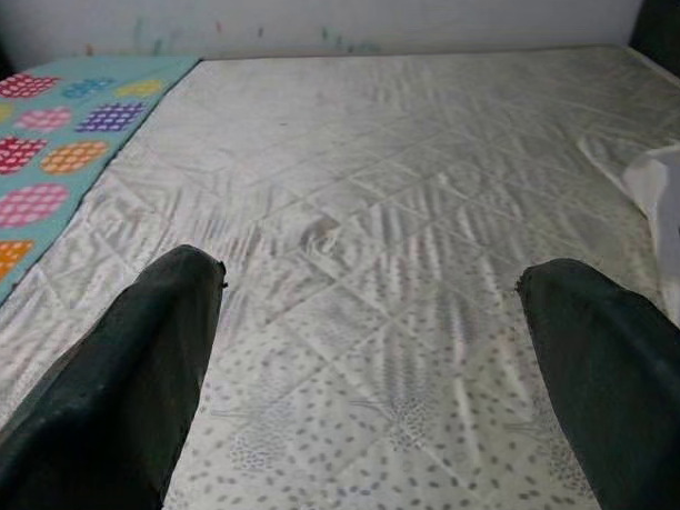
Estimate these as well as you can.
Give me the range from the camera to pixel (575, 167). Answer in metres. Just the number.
0.786
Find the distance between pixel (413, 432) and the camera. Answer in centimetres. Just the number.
43.7
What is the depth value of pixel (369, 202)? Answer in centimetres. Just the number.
72.3
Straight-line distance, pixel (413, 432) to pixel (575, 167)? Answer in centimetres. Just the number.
58.4
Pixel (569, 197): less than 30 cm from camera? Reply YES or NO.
NO.
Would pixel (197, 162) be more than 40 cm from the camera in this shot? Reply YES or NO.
YES.
